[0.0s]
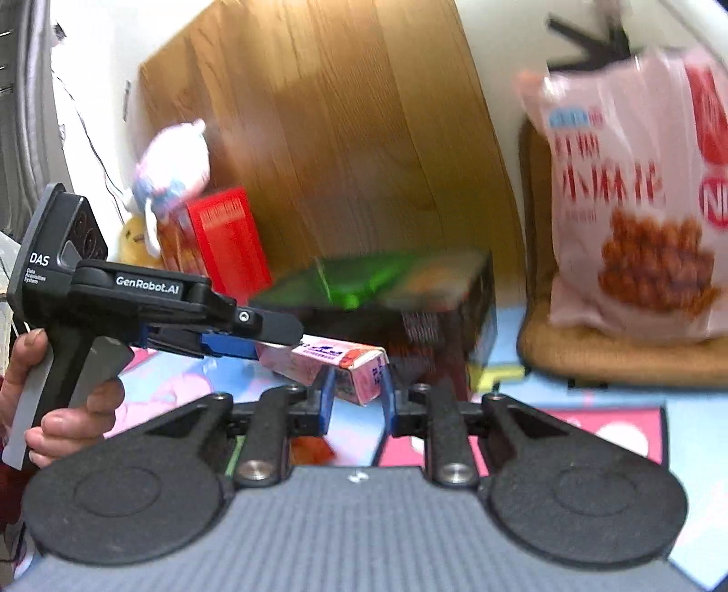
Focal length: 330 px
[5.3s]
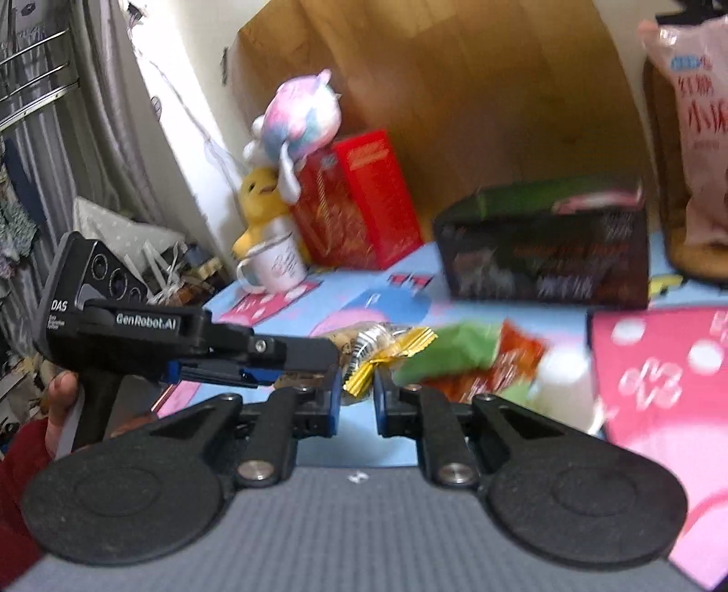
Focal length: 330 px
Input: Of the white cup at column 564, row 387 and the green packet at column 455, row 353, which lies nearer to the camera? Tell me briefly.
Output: Should be the white cup.
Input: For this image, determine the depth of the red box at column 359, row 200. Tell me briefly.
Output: The camera is 45.5 cm from the red box at column 359, row 200.
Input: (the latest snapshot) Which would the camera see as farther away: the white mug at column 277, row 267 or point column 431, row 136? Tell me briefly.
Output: The white mug at column 277, row 267 is the more distant one.
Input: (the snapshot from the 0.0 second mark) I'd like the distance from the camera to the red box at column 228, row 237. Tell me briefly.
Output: About 45.6 cm.
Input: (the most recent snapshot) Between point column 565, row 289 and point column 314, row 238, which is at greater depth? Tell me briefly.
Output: Probably point column 314, row 238.
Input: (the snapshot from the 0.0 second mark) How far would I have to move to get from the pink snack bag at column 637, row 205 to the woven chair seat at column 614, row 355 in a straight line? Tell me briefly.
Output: ~11.8 cm
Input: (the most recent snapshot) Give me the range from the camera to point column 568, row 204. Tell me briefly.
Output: Its depth is about 22.1 cm.
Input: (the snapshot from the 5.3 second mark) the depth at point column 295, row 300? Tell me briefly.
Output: Looks like 51.8 cm.
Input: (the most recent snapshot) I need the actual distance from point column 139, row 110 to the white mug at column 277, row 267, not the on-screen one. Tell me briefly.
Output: 75.0 cm
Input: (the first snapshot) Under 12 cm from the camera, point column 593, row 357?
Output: nope
